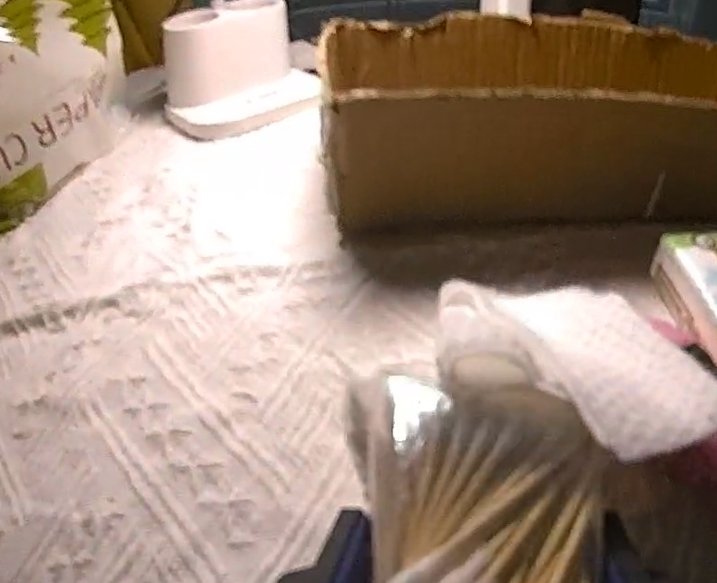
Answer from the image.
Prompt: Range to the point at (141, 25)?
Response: 44.3 cm

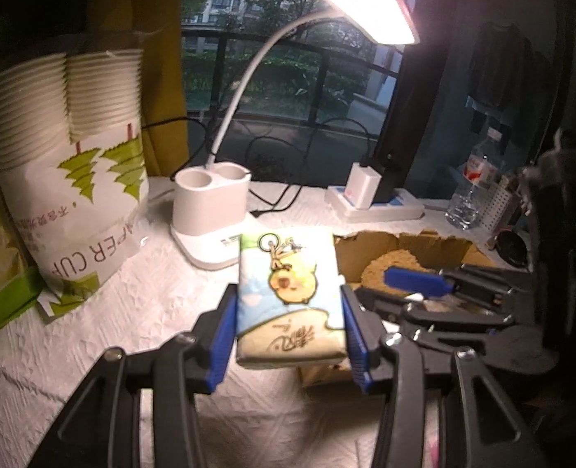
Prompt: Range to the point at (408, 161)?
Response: 50.7 cm

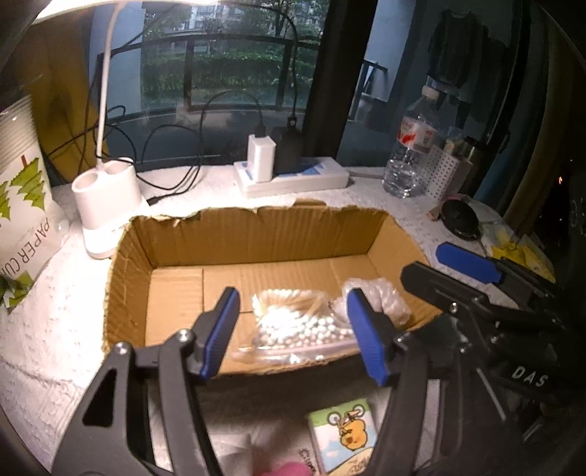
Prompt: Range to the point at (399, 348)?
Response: 7.0 cm

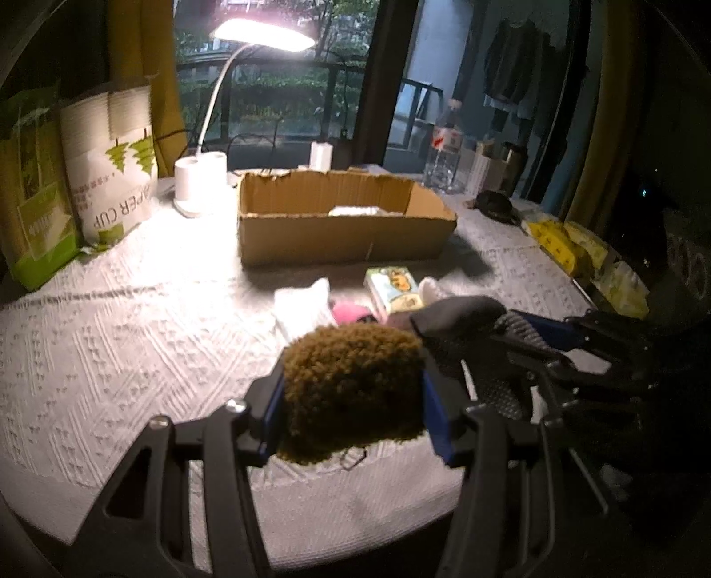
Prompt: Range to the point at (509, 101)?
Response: 115.4 cm

